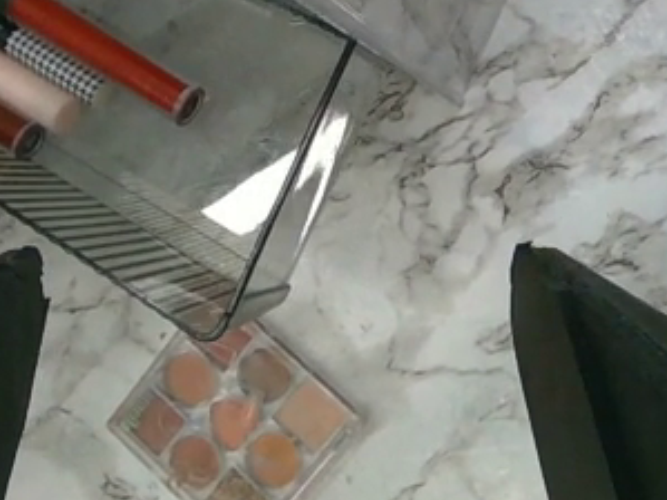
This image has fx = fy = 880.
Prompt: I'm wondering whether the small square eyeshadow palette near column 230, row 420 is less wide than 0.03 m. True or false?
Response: false

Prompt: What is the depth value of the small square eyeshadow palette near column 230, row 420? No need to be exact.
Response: 12 in

